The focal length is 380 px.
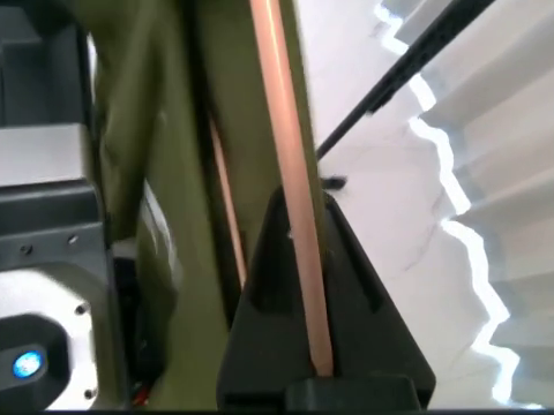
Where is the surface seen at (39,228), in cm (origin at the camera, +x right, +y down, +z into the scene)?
(-19.4, 1.7, 29.8)

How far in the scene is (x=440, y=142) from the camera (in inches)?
57.07

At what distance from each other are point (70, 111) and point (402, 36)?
1.53m

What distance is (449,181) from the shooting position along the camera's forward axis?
4.613 feet

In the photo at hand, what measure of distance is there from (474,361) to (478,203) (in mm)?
523

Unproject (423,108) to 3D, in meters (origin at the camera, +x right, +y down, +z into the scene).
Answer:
(0.571, -0.387, 1.467)

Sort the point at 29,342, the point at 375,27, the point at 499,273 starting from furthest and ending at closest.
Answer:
the point at 375,27 → the point at 499,273 → the point at 29,342

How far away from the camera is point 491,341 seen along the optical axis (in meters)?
1.23

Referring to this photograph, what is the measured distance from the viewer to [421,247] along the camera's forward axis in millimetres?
1287

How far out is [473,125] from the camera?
4.384 feet

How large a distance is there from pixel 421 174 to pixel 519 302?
1.737 feet

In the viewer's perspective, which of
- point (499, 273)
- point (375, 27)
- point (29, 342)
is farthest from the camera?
point (375, 27)

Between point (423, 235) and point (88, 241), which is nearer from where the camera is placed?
point (88, 241)

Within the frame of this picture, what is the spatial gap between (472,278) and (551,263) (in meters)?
0.25

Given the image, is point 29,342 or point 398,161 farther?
point 398,161

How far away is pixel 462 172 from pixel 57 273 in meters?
1.39

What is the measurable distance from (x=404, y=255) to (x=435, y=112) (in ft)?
1.84

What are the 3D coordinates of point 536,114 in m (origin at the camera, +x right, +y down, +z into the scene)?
(0.778, -0.279, 1.124)

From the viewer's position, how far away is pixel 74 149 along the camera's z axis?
11.74 inches

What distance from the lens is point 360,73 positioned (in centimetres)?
146.1

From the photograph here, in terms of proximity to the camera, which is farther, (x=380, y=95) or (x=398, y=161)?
(x=398, y=161)

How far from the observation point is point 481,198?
1300 millimetres

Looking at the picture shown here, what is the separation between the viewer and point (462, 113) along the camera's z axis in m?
1.34
